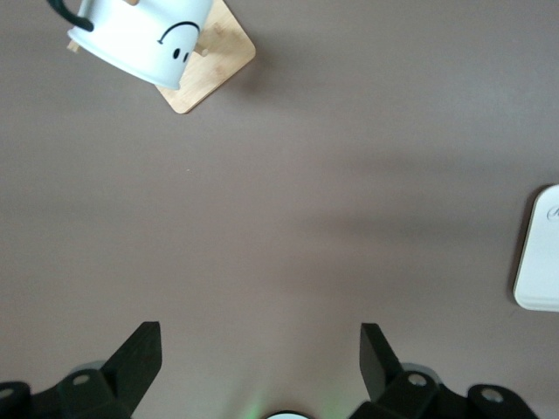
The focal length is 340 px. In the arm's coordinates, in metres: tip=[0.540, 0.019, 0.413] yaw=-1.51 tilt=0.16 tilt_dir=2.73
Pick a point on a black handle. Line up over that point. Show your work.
Black handle: at (79, 24)
Going straight down, the gripper lands at: (293, 194)
Offset right in the image ~ -0.144 m
Offset up in the image ~ 0.180 m
Image right, in the arm's axes = (cos(yaw), sin(yaw)) = (cos(-1.51), sin(-1.51)) = (0.061, -0.998)
Image up, in the arm's axes = (-sin(yaw), cos(yaw)) = (0.998, 0.061)
Move = offset right * image right + offset up * image up = -0.144 * (0.061, -0.998) + 0.180 * (0.998, 0.061) = (0.171, 0.155) m
Goal = tip + move = (0.540, 0.019) + (0.171, 0.155) = (0.711, 0.174) m
Length of the move = sqrt(0.171**2 + 0.155**2) = 0.231 m
Lined up already (within 0.02 m)? 0.231 >= 0.02, so no
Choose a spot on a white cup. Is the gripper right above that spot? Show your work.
White cup: at (148, 38)
Going straight down, the gripper lands at: (293, 194)
Offset right in the image ~ -0.099 m
Offset up in the image ~ 0.172 m
Image right, in the arm's axes = (cos(yaw), sin(yaw)) = (cos(-1.51), sin(-1.51)) = (0.061, -0.998)
Image up, in the arm's axes = (-sin(yaw), cos(yaw)) = (0.998, 0.061)
Move = offset right * image right + offset up * image up = -0.099 * (0.061, -0.998) + 0.172 * (0.998, 0.061) = (0.166, 0.109) m
Goal = tip + move = (0.540, 0.019) + (0.166, 0.109) = (0.706, 0.128) m
Length of the move = sqrt(0.166**2 + 0.109**2) = 0.199 m
Lined up (within 0.02 m)? 0.199 >= 0.02, so no
